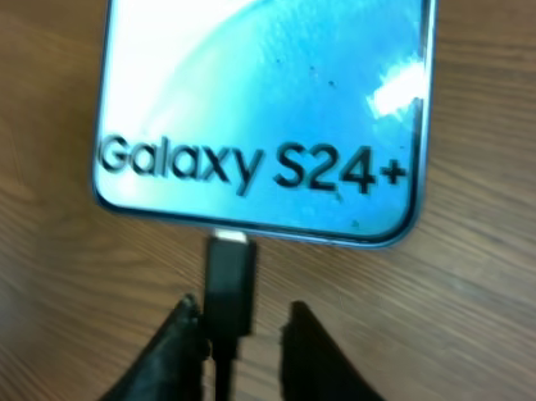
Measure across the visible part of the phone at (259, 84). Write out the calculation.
Actual span: about 7.4 cm
Edges: (103, 74), (429, 95)
Span in pixels = sqrt((429 - 103)^2 + (95 - 74)^2) = 327 px
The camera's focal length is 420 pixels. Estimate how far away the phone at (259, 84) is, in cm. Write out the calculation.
Distance from the camera = focal length * actual span / span in pixels = 420 * 7.4 / 327 = 9.5 cm
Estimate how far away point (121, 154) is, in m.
0.098
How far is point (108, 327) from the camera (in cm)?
32.9
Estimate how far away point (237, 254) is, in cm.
8.9
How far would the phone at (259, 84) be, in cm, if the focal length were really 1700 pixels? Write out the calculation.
Distance from the camera = focal length * actual span / span in pixels = 1700 * 7.4 / 327 = 38.5 cm
